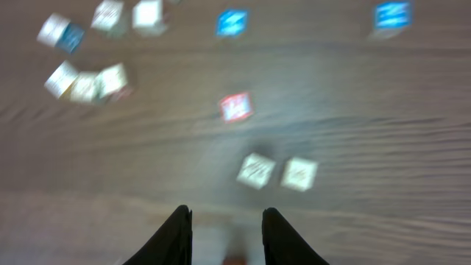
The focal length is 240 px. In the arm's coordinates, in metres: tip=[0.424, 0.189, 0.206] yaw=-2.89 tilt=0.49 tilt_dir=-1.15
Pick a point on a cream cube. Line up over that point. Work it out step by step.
Cream cube: at (257, 165)
Where the gripper would land: (248, 170)
Gap right in the picture: about 0.012 m
Gap up in the picture: about 0.005 m
Picture right, in the arm's axes = (cos(yaw), sin(yaw)) = (cos(-2.89), sin(-2.89)) = (-0.969, -0.249)
Picture up, in the arm's axes = (-sin(yaw), cos(yaw)) = (0.249, -0.969)
Move = gap right * picture right + gap up * picture up = 0.012 * (-0.969, -0.249) + 0.005 * (0.249, -0.969) = (-0.010, -0.008) m
Goal = tip + move = (0.424, 0.189) + (-0.010, -0.008) = (0.414, 0.181) m
Distance to move = sqrt((-0.010)^2 + (-0.008)^2) = 0.013 m
Lined up to begin with (within 0.02 m)? 0.013 < 0.02, so yes
